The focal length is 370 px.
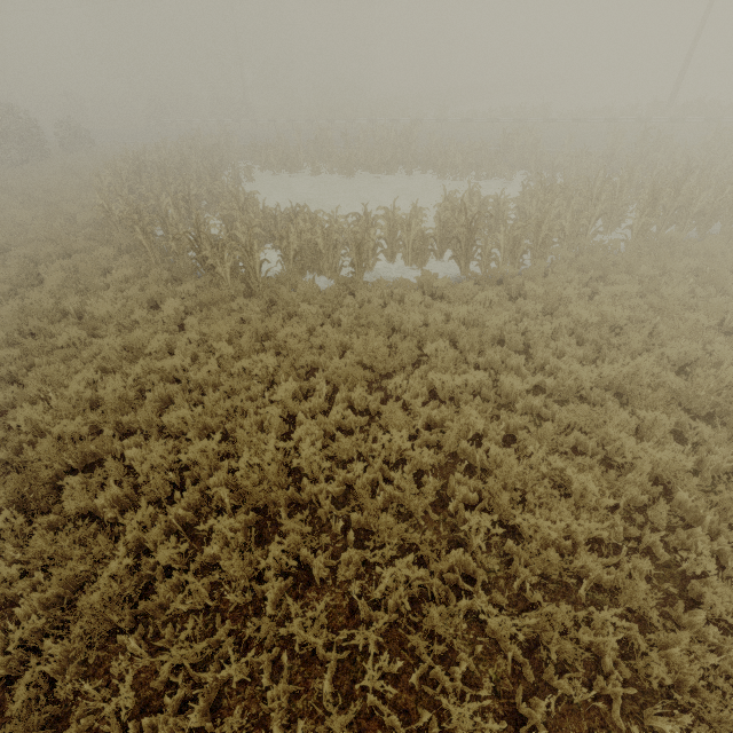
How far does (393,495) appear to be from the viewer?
206 inches

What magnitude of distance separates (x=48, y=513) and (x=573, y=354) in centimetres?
945

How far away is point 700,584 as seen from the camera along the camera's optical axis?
413cm

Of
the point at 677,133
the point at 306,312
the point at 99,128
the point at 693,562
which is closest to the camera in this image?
the point at 693,562

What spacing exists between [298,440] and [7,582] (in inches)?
154

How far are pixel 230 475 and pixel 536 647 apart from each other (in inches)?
172

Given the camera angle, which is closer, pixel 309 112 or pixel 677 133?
pixel 677 133

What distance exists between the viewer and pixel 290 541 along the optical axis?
4516mm

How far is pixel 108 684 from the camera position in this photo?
3902mm

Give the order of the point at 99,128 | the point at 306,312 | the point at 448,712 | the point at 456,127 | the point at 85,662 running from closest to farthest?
the point at 448,712 → the point at 85,662 → the point at 306,312 → the point at 456,127 → the point at 99,128

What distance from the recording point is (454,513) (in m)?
5.16

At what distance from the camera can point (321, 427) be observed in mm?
6199

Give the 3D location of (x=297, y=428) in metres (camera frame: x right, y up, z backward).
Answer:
(-1.16, -1.04, -6.11)

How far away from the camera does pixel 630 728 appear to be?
3.48 meters

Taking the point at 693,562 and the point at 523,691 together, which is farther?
the point at 693,562

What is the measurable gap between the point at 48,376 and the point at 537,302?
10.9 metres

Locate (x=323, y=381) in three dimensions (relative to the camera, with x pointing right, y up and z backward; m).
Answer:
(-0.85, -0.31, -7.23)

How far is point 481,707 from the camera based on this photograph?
3.64 metres

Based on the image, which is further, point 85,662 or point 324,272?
point 324,272
